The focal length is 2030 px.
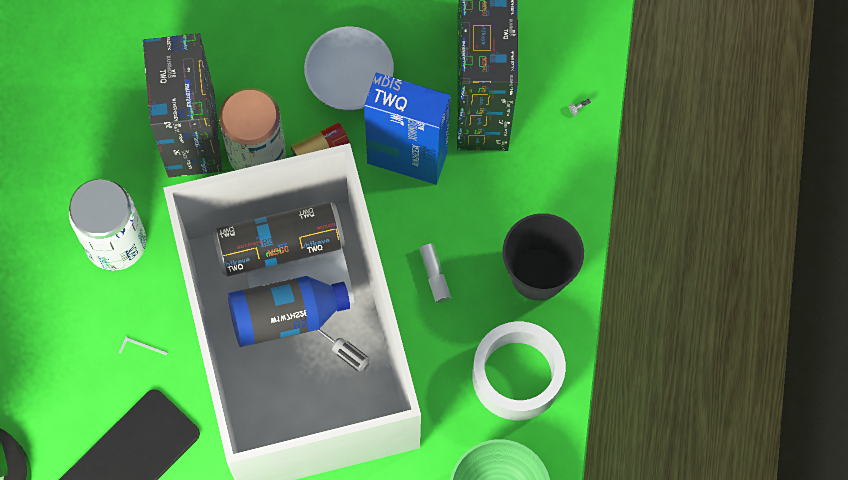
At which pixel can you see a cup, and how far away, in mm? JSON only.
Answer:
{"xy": [542, 255], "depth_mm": 2266}

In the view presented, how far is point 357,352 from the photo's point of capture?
2.157 m

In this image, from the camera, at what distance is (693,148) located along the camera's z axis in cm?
301.4

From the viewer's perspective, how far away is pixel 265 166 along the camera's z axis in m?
2.118

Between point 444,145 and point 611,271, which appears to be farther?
point 611,271

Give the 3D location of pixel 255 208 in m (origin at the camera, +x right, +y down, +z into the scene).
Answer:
(-0.185, -0.035, 2.224)

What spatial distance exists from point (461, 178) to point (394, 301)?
0.163m

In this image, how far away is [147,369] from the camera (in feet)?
7.307

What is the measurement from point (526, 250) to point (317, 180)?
253 millimetres

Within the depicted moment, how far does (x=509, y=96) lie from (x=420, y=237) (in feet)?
0.723

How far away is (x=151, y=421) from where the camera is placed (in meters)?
2.202

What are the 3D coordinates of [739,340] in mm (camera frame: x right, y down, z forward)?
(456, 145, 2928)

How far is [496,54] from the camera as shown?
2113 millimetres

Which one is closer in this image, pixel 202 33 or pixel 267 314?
pixel 267 314

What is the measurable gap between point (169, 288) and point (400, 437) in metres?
0.328

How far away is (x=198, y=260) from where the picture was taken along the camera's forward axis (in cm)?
226.1

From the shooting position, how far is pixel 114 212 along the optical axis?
2145 millimetres

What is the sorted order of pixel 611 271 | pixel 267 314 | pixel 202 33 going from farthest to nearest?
pixel 611 271 → pixel 202 33 → pixel 267 314
